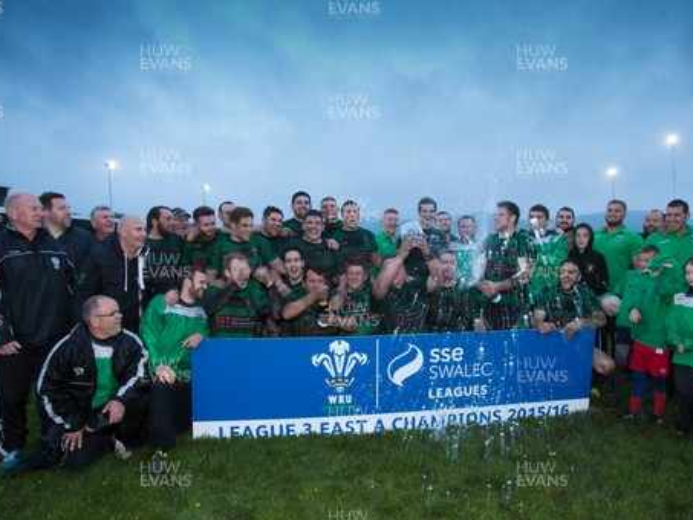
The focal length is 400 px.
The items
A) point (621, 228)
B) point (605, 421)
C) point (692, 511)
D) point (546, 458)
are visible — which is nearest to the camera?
point (692, 511)

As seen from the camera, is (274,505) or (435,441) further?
(435,441)

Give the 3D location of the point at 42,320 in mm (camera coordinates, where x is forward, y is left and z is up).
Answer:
(4899, 3553, -703)

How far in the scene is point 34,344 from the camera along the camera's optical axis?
4.88 m

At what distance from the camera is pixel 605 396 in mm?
6406

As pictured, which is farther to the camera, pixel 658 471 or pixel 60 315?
pixel 60 315

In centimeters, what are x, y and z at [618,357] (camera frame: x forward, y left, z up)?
(608, -425, -151)

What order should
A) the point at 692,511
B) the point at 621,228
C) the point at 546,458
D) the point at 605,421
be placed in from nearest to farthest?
the point at 692,511 < the point at 546,458 < the point at 605,421 < the point at 621,228

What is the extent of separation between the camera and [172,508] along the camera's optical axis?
3942mm

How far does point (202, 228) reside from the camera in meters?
6.91

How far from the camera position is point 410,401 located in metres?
5.37

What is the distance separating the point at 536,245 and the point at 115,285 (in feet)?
20.9

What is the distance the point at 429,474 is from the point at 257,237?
14.1ft

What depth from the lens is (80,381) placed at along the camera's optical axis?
4838 millimetres

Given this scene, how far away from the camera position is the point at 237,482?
4.31 meters

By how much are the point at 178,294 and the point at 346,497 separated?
10.6ft

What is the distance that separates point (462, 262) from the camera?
6.04m

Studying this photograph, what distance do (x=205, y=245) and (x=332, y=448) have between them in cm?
398

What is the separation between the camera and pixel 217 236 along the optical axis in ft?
22.7

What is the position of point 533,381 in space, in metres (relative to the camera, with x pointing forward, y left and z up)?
(5.57, -2.64, -1.71)

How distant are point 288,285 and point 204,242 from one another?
77.1 inches

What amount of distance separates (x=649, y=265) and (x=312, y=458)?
212 inches

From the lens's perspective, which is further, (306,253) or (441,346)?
(306,253)
